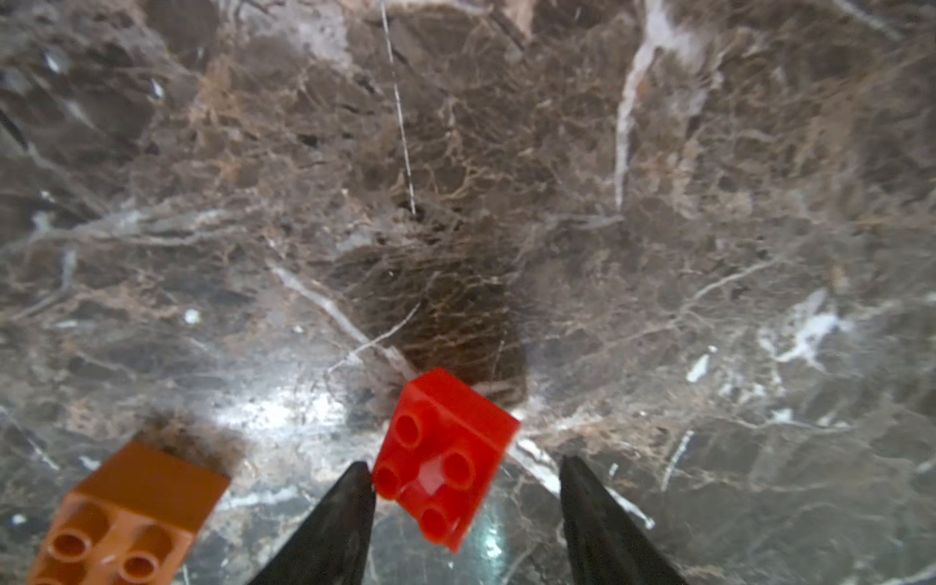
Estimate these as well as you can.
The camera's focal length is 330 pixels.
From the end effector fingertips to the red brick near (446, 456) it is 15 millimetres.
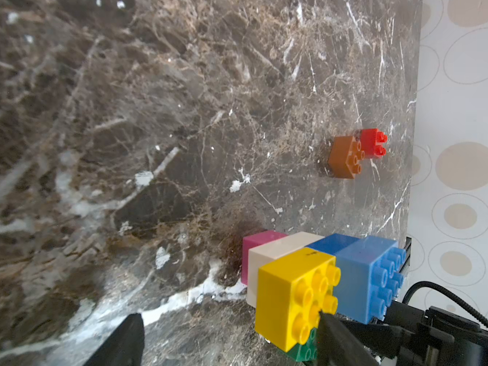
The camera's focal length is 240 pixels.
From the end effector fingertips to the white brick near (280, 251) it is 58 millimetres.
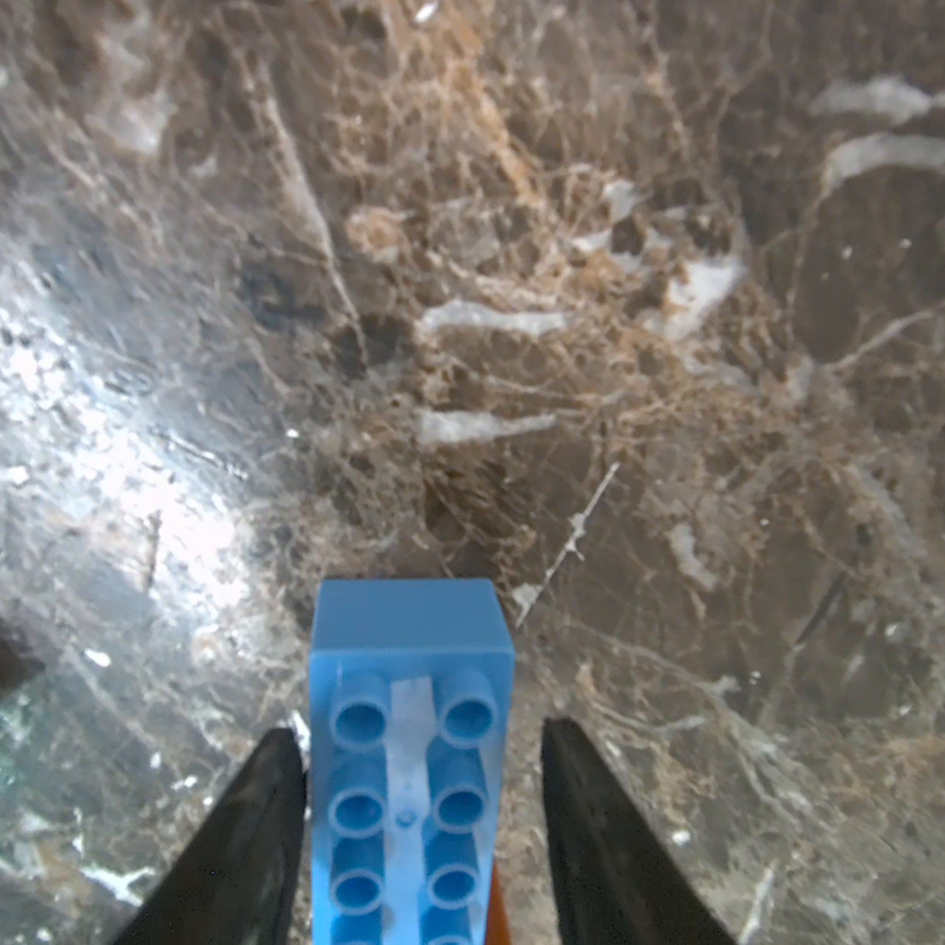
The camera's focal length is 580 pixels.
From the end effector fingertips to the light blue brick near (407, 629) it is 22 millimetres.
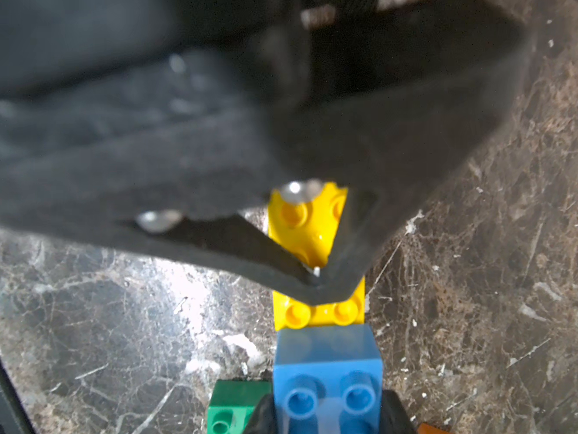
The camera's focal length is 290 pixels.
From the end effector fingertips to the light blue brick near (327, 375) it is 16 millimetres.
